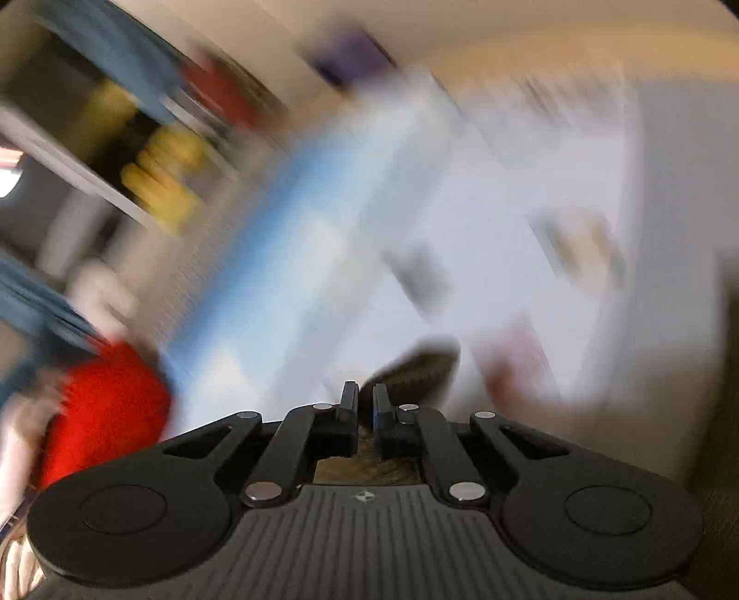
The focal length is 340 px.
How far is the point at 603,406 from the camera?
0.200m

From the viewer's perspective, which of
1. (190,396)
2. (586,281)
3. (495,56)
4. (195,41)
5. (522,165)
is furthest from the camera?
(195,41)

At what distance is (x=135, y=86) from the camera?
1.173 meters

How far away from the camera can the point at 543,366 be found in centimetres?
24.8

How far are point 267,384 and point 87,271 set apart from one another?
3.377 ft

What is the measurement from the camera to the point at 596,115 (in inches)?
11.89

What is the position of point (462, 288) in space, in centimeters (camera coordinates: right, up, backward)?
(9.7, 2.3, -34.0)

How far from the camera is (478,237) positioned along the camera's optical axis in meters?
0.356

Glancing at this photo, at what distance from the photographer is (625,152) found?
10.23 inches

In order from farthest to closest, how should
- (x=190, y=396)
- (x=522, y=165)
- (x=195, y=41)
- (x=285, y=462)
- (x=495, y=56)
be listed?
(x=195, y=41) → (x=190, y=396) → (x=495, y=56) → (x=522, y=165) → (x=285, y=462)

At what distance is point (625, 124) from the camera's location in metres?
0.268

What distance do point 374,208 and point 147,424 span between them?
2.073 feet

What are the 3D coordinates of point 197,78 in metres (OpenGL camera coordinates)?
(-0.626, 0.863, -0.960)

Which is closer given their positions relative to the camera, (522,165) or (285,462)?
(285,462)

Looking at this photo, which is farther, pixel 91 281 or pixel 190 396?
pixel 91 281

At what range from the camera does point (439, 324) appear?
339mm

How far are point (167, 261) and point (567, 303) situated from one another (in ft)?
3.820

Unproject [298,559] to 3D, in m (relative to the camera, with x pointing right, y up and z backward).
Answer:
(-0.010, -0.037, -0.041)

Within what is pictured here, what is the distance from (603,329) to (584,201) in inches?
5.40

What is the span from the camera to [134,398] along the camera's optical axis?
23.44 inches

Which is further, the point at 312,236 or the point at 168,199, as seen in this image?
the point at 168,199

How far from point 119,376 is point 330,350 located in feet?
1.807

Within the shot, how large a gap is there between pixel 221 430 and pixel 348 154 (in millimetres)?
704
